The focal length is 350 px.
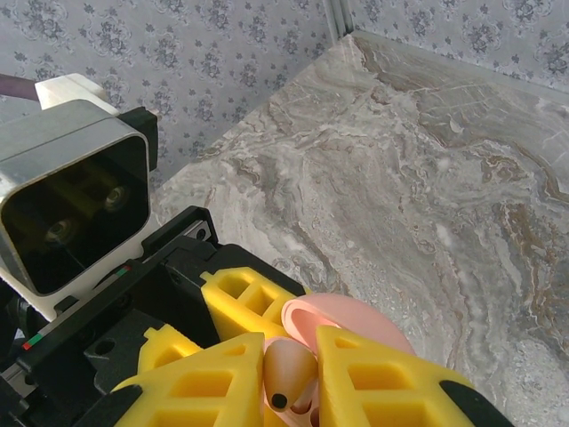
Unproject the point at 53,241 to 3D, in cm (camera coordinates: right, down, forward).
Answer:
(-6.8, 0.8, 10.1)

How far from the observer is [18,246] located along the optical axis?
0.304 feet

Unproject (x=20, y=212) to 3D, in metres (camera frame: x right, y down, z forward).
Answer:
(-0.068, 0.000, 0.088)

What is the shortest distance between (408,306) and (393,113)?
1.039 ft

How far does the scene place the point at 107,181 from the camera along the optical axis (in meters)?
0.106

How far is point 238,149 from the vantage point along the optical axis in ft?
2.099

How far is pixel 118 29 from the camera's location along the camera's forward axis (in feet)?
1.741

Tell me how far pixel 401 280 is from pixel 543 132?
10.95 inches

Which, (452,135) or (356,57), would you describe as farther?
(356,57)

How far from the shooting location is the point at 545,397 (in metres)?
0.311

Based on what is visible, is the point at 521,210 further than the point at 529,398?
Yes

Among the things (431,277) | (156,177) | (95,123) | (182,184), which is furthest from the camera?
(156,177)

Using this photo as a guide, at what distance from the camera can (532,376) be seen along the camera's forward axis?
322mm

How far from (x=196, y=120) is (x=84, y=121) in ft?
2.043

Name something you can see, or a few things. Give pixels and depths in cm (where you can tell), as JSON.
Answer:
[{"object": "earbud", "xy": [289, 378], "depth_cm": 8.4}, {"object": "open lid", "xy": [355, 316]}]

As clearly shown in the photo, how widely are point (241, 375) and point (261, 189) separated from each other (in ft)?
1.658

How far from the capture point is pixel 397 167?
499 millimetres

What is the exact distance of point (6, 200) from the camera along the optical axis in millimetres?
83
